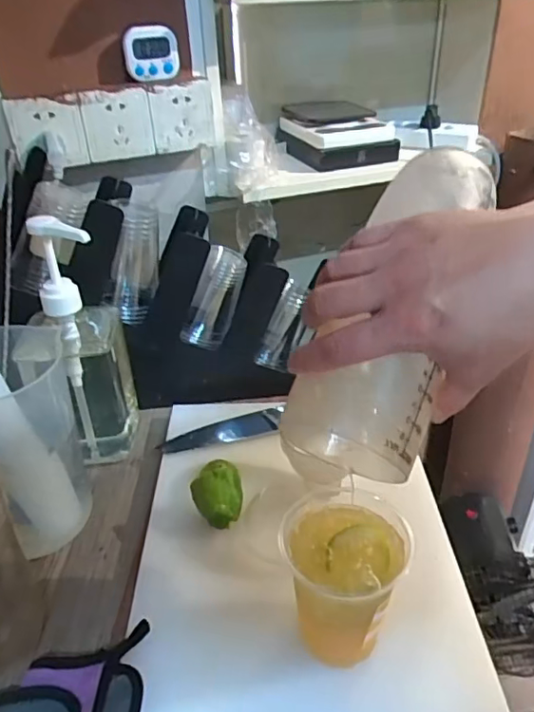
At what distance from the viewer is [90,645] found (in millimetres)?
500

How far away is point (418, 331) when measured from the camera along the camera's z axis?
11.52 inches

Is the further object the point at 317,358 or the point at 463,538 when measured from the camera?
the point at 463,538

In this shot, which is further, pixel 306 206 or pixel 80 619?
pixel 306 206

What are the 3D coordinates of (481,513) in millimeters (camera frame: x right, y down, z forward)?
(423, 310, 1097)

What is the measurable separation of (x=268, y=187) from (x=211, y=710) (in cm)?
65.6

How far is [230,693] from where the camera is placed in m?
0.427

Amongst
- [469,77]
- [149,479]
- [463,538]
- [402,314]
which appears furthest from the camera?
[463,538]

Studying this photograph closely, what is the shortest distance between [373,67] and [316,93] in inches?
4.42

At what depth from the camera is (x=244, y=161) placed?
2.627 ft

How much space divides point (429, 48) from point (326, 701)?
103.7cm

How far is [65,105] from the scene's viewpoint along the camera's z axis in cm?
69.3

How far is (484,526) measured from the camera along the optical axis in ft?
3.493

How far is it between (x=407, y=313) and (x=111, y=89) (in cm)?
61.7

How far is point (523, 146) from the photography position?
2.787ft

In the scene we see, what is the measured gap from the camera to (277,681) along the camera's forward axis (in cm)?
43.6

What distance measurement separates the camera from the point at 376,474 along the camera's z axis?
1.189 feet

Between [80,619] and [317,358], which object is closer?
[317,358]

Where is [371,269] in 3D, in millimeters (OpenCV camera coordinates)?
(59, -49, 315)

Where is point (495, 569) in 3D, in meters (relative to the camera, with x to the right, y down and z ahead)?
(0.401, 0.374, 0.976)

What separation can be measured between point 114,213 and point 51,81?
9.47 inches

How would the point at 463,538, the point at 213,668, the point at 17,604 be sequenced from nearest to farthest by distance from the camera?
the point at 213,668 → the point at 17,604 → the point at 463,538

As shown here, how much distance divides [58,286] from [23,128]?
23.8cm
